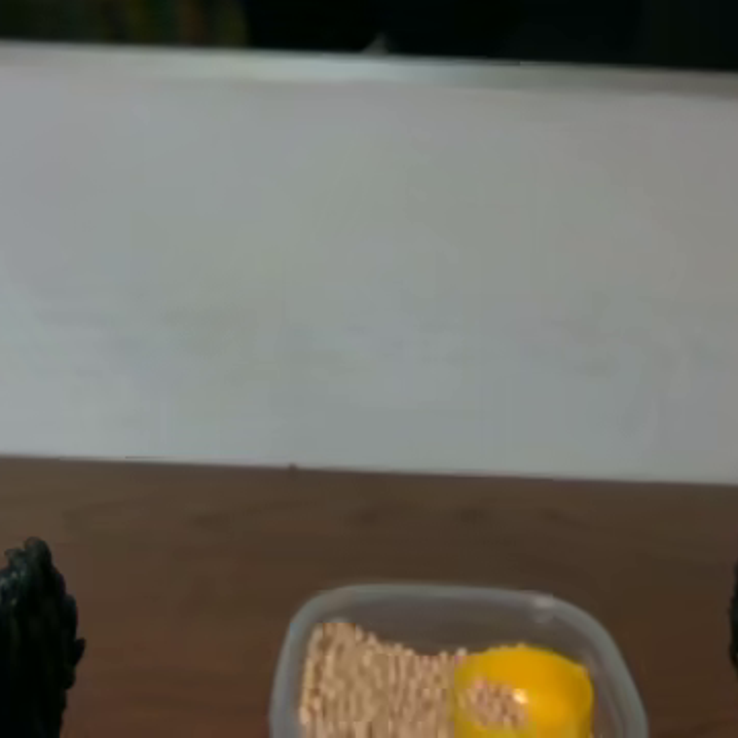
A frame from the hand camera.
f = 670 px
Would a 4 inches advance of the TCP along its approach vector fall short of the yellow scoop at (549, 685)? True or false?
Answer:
true
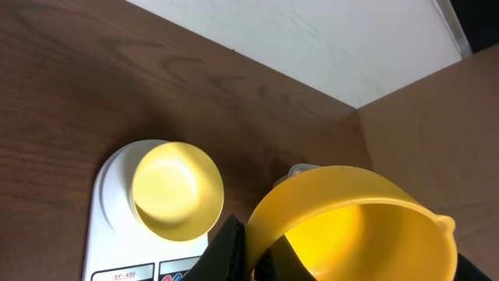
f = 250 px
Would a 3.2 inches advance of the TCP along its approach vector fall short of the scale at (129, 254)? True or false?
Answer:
true
